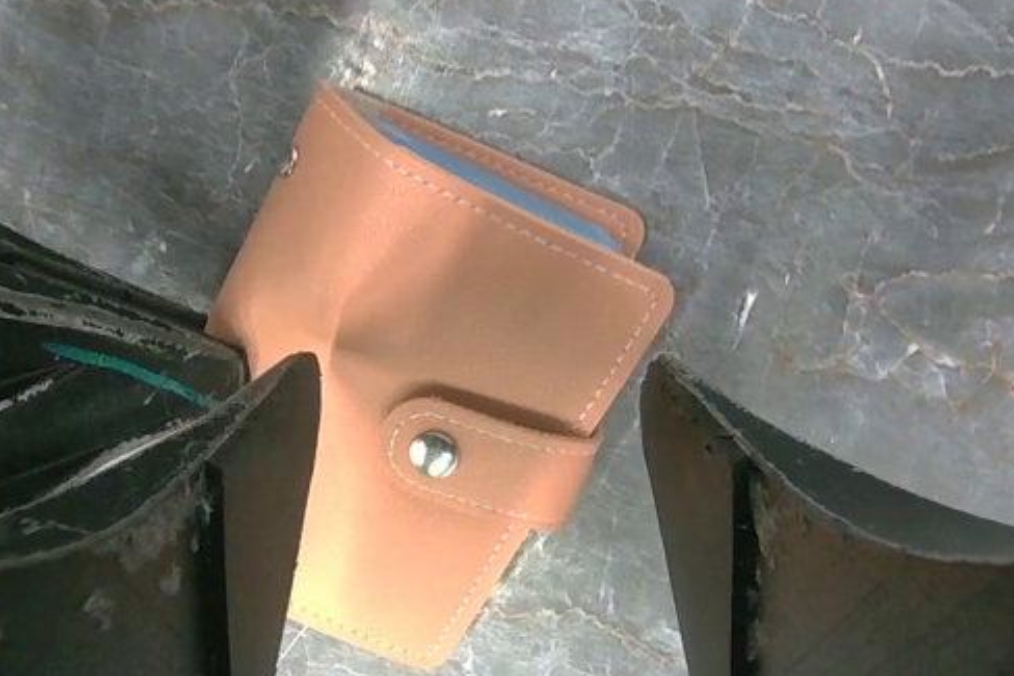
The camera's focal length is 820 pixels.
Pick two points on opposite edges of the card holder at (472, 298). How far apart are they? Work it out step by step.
Actual span ≈ 11.0 cm
Edges: (293, 617), (514, 158)
Span in the image = √((514 - 293)² + (617 - 158)²) = 509 px
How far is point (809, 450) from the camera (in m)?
0.098
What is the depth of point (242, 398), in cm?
12.2
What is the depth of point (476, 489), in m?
0.160
